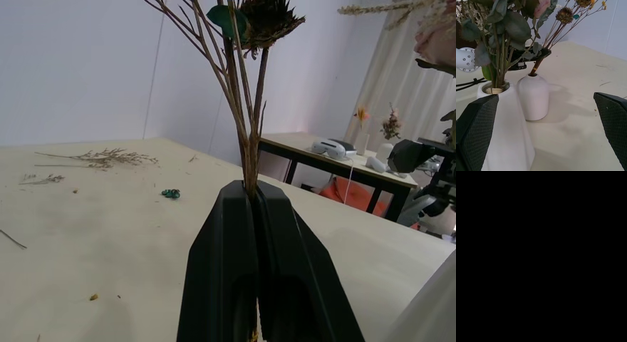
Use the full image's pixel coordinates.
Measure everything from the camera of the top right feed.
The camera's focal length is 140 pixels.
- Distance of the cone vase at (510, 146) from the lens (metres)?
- 0.162 m
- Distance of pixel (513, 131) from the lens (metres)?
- 0.158 m
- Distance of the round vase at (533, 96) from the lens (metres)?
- 0.275 m
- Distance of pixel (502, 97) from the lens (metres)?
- 0.140 m
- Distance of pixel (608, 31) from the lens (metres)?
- 0.724 m
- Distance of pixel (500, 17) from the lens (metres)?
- 0.114 m
